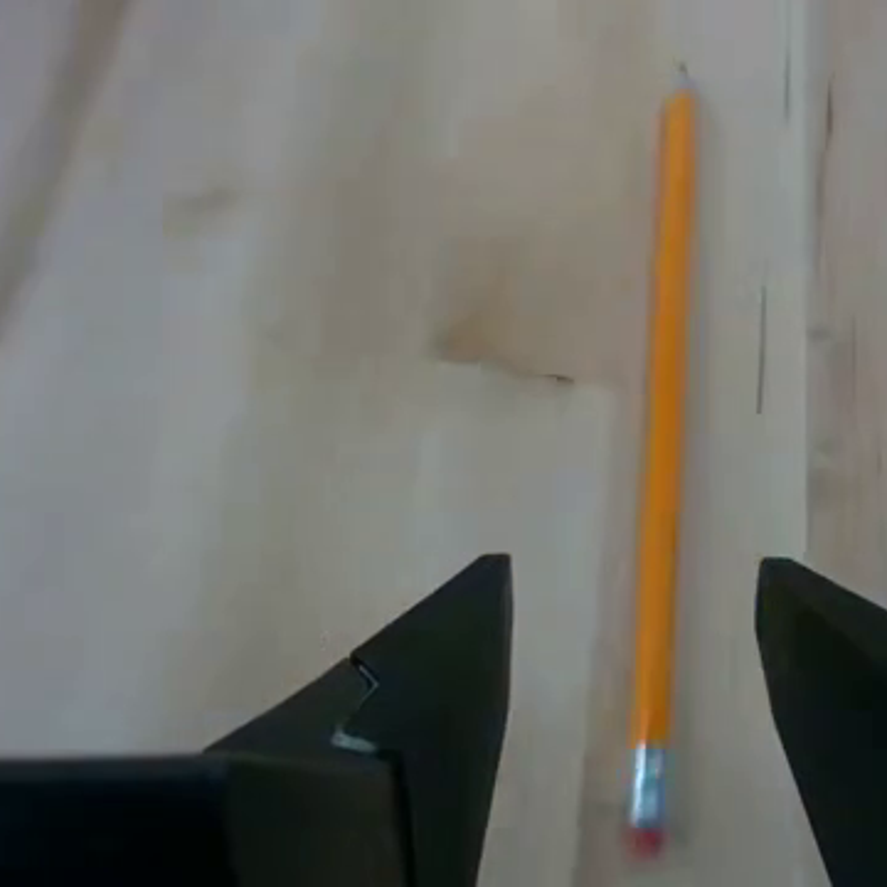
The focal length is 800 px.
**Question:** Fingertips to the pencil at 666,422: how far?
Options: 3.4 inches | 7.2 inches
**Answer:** 3.4 inches

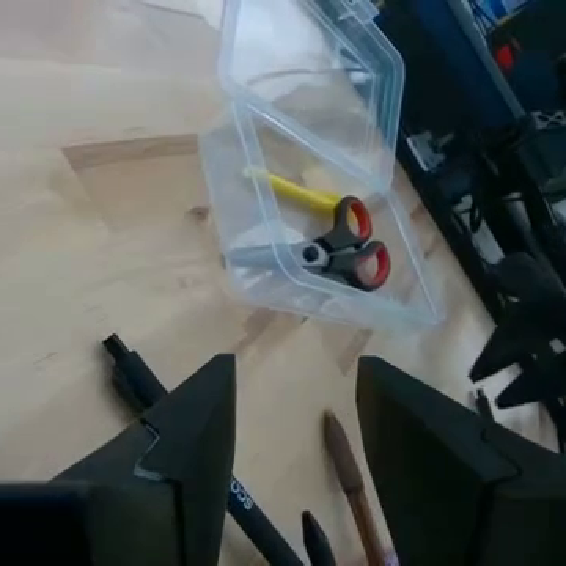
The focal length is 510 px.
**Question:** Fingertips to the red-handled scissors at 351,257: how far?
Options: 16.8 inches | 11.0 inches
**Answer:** 11.0 inches

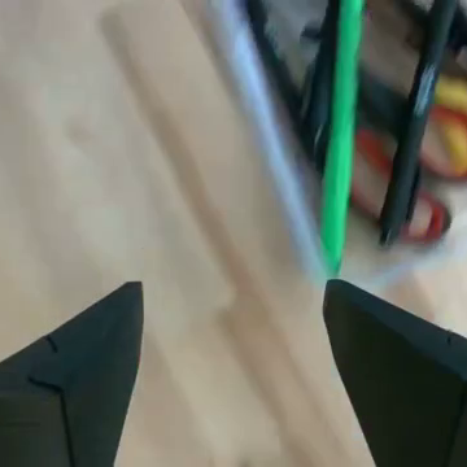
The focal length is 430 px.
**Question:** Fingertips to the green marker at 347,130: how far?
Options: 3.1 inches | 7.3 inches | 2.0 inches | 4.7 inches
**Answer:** 4.7 inches

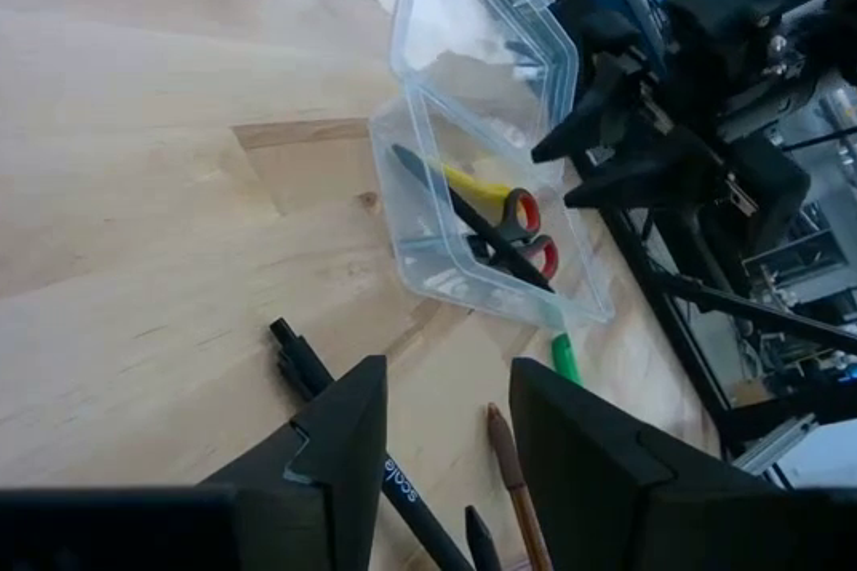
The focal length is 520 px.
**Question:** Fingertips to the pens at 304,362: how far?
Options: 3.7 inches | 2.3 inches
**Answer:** 3.7 inches

